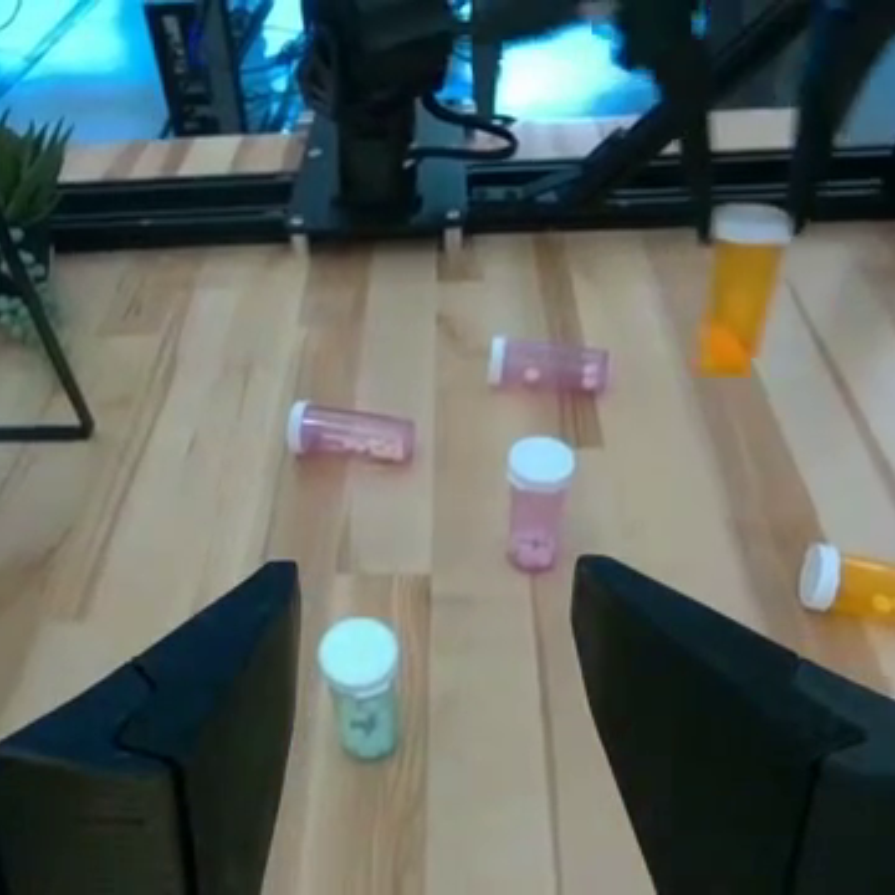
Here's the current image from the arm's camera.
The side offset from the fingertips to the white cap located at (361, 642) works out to 1.1 cm left.
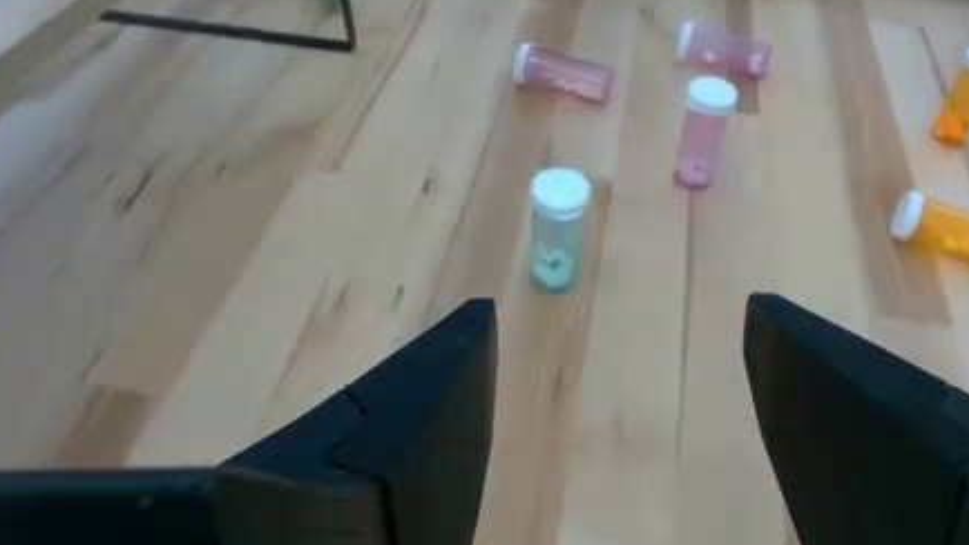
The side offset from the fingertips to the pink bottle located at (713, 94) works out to 7.2 cm right.
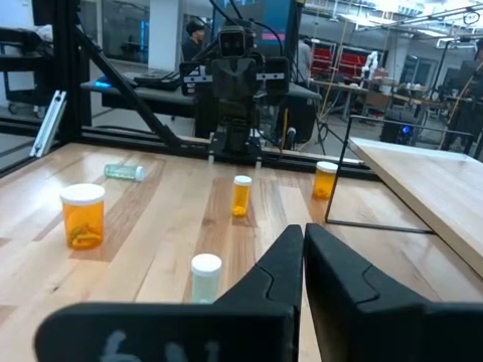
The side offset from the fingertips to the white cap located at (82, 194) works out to 22.5 cm left.
